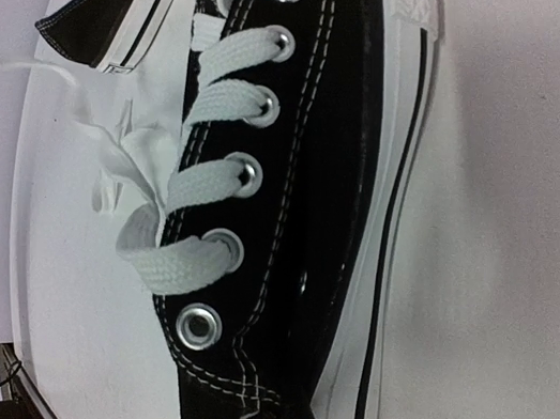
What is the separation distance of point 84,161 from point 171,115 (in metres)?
0.13

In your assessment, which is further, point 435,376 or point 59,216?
point 59,216

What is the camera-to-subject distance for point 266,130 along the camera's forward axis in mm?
80

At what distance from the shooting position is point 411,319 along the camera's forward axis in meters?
0.10

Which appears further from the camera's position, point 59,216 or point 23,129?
point 23,129

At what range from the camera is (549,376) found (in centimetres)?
7.0

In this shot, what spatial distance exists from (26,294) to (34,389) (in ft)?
0.45

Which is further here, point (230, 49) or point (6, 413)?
point (6, 413)

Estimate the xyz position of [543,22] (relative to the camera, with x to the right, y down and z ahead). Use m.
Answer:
(0.073, -0.051, 0.075)

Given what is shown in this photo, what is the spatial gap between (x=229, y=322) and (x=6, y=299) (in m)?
0.66

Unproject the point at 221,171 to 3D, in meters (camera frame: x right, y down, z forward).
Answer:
(-0.013, -0.008, 0.079)

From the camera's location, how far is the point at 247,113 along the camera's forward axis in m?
0.08

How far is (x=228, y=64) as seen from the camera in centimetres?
7.9

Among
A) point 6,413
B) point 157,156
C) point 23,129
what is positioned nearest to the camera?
point 157,156

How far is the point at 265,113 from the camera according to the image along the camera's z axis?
0.260 feet

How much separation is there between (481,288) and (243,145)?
70 millimetres

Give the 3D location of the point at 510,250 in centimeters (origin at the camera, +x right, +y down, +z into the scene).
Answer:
(5.9, 1.1, 8.2)

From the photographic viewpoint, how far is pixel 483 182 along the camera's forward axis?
87 mm

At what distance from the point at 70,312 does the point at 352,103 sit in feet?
1.00

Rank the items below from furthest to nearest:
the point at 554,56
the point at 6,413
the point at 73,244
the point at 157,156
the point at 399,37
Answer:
the point at 6,413 > the point at 73,244 > the point at 157,156 > the point at 399,37 > the point at 554,56

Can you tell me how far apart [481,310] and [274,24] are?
88 mm

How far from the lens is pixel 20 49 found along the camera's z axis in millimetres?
545

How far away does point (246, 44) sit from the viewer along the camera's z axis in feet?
0.25
